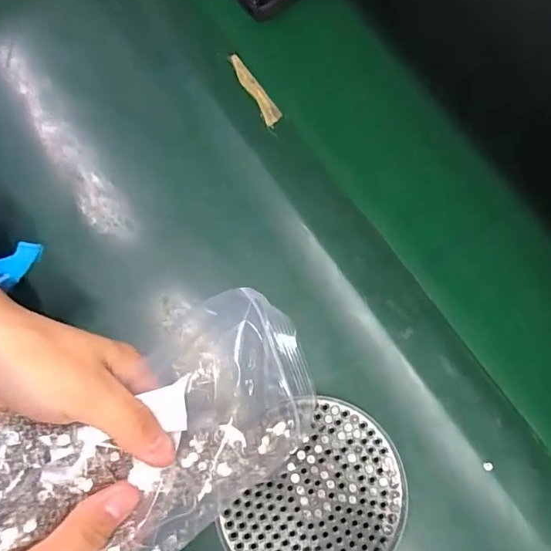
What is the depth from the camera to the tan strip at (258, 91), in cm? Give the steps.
Edge pixels: (231, 54), (277, 124)
Actual size across the line of sight ≈ 6.7 cm
Size in pixels = sqrt((277 - 231)^2 + (124 - 54)^2) = 84 px
Focal length ≈ 470 px
Depth = focal length * actual size / size in pixels = 470 * 6.7 / 84 = 37.5 cm
